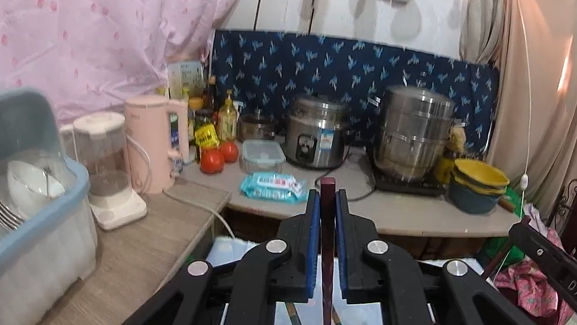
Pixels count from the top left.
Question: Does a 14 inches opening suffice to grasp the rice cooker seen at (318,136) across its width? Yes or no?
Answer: yes

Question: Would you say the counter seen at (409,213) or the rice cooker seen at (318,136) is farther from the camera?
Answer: the rice cooker

